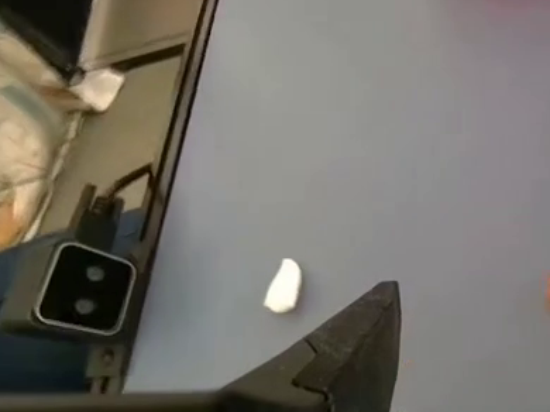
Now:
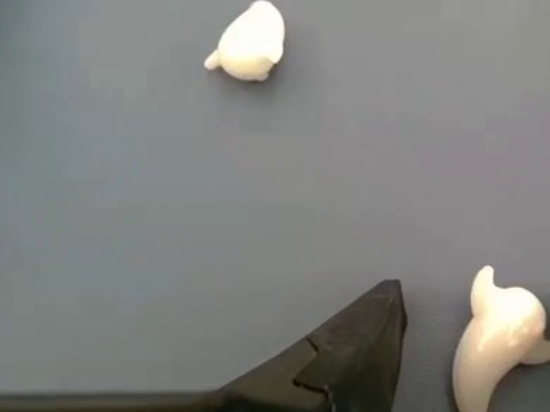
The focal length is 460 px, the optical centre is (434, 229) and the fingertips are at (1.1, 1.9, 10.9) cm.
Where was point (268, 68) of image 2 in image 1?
[292, 307]
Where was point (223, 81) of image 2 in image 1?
[272, 312]
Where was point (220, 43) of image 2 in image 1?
[269, 290]
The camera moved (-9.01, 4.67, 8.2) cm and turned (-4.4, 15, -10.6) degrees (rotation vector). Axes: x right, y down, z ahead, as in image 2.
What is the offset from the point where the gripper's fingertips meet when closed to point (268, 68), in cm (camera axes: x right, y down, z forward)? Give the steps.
Match in image 1: (292, 307)
Lens distortion: small
Without the rotation = (292, 307) rotated by (4.4, -15, 10.6) degrees = (137, 236)
Parallax in y = 236 - 68 = 168 px
Pixels from centre = 236 - 229 = 7 px
Depth = (focal length · move down - pixels from centre · move ahead) / parallax = (460 · 4.67 - 7 · 8.2) / 168 = (2148.2 - 57.4) / 168 = 2090.8 / 168 = 12.4 cm
Right of the camera = (x - centre x) · depth / focal length = (268 - 434) · 12.4 / 460 = -4.5 cm
Down from the camera = (y - centre y) · depth / focal length = (68 - 229) · 12.4 / 460 = -4.3 cm
From the fingertips = (right, down, depth) - fingertips = (-4.5, -4.3, 12.4) - (1.1, 1.9, 10.9) = (-5.6, -6.2, 1.5) cm
Between the fingers? no
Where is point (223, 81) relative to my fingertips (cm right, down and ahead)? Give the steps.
Match in image 1: (272, 312)
Lens distortion: small
Without the rotation = (272, 312) rotated by (4.4, -15, 10.6) degrees = (110, 238)
Parallax in y = 238 - 81 = 157 px
Pixels from centre = 238 - 229 = 9 px
Depth = (focal length · move down - pixels from centre · move ahead) / parallax = (460 · 4.67 - 9 · 8.2) / 157 = (2148.2 - 73.8) / 157 = 2074.4 / 157 = 13.2 cm
Right of the camera = (x - centre x) · depth / focal length = (223 - 434) · 13.2 / 460 = -6.1 cm
Down from the camera = (y - centre y) · depth / focal length = (81 - 229) · 13.2 / 460 = -4.2 cm
From the fingertips = (right, down, depth) - fingertips = (-6.1, -4.2, 13.2) - (1.1, 1.9, 10.9) = (-7.2, -6.1, 2.3) cm
Between the fingers? no
